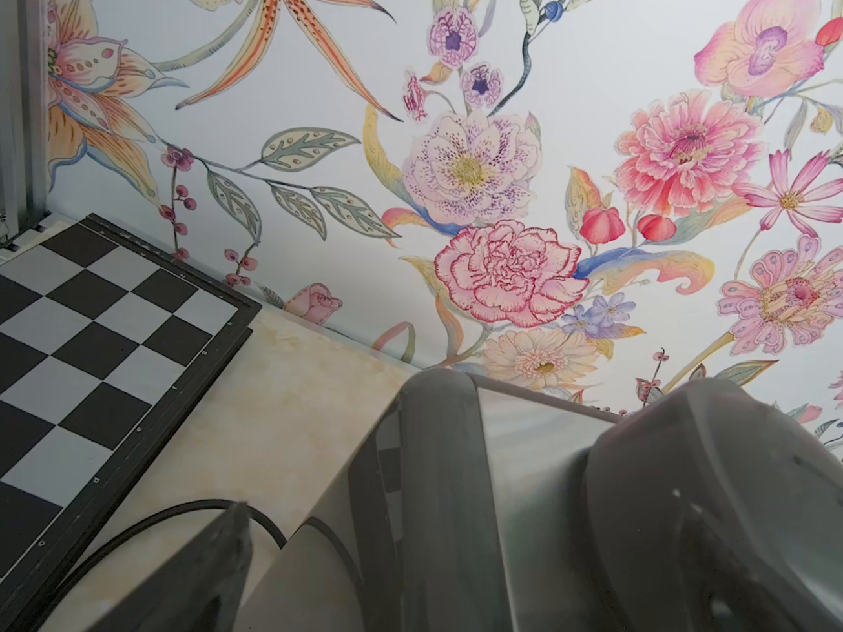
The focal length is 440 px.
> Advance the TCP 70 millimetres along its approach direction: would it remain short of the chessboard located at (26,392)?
yes
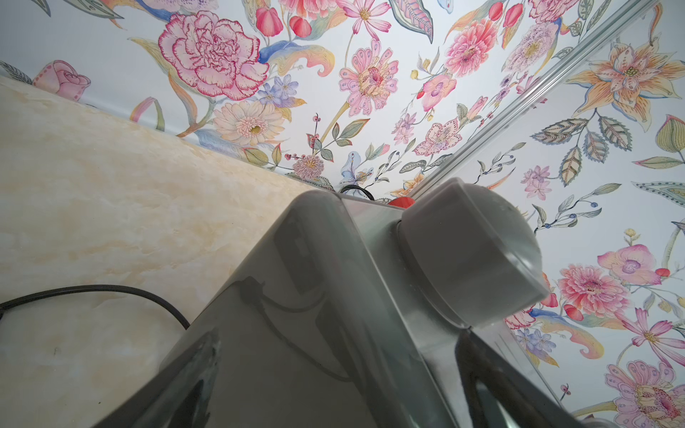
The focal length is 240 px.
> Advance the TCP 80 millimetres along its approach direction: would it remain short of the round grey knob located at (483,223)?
no
